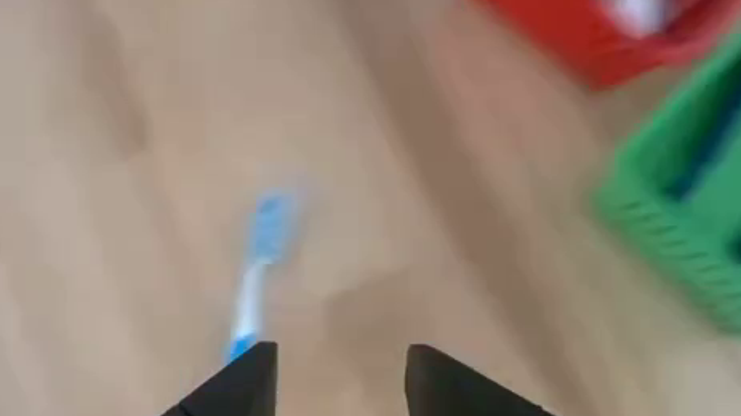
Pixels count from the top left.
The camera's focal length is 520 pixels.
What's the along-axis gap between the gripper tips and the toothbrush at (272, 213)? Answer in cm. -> 14.5 centimetres.
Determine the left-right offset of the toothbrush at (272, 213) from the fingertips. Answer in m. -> Left: 0.025 metres.
